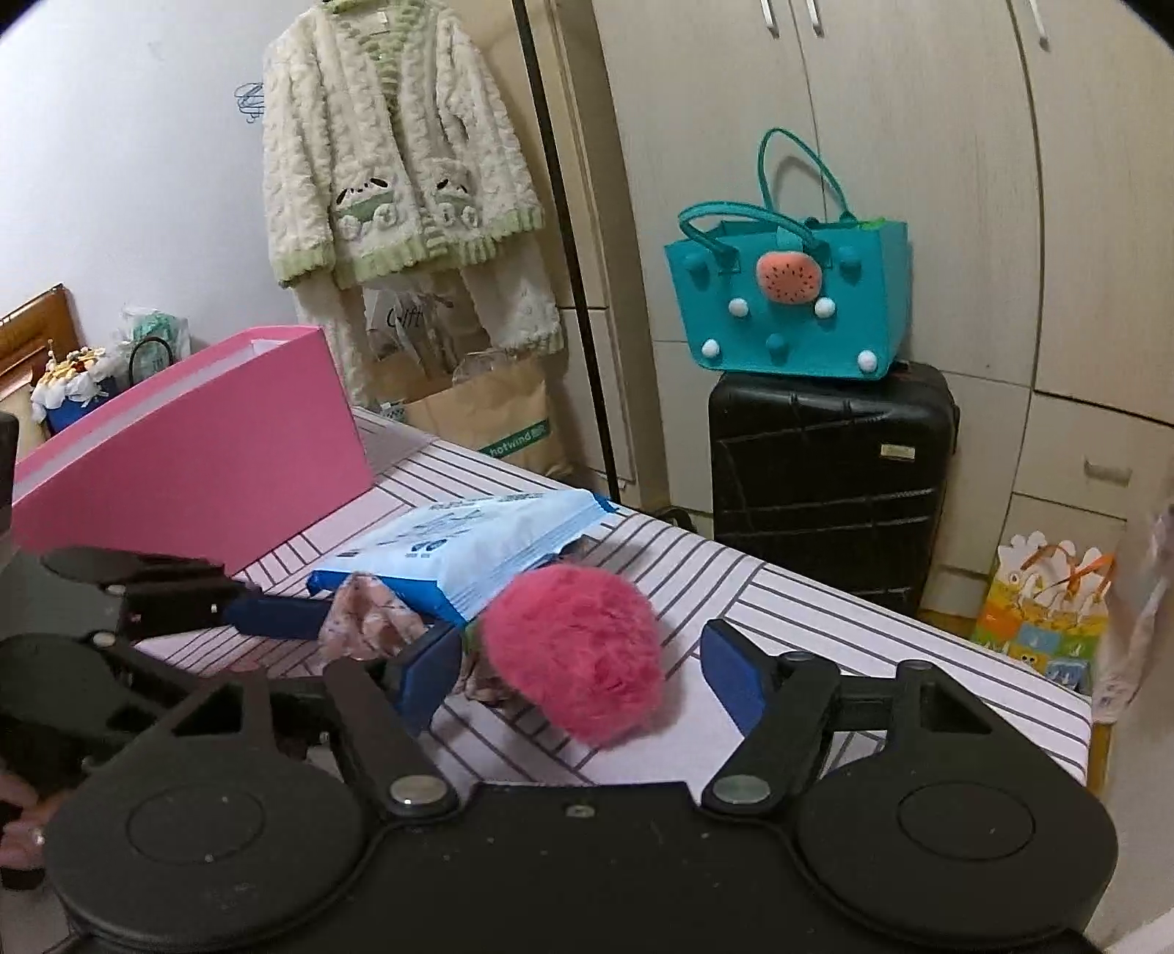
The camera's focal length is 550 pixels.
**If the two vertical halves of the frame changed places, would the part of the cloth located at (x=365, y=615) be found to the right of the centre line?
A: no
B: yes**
B

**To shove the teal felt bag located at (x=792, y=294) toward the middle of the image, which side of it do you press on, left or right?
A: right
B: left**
A

